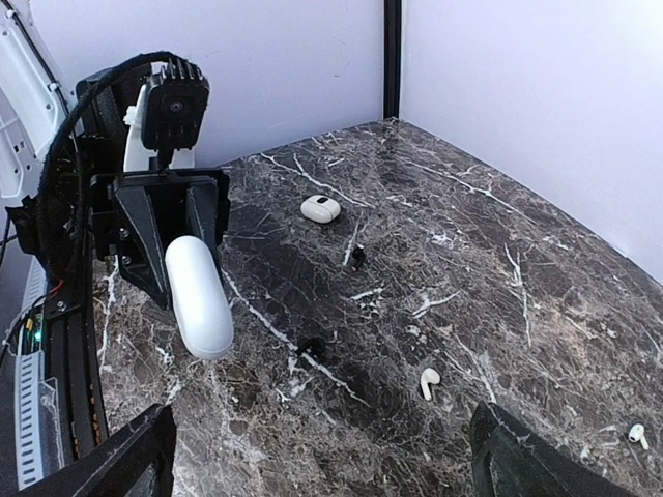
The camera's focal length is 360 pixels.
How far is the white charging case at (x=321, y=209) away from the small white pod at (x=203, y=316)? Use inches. 13.9 in.
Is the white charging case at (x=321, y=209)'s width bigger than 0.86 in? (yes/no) Yes.
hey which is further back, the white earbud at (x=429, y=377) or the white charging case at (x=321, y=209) The white charging case.
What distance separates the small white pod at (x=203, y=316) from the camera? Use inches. 6.0 in.
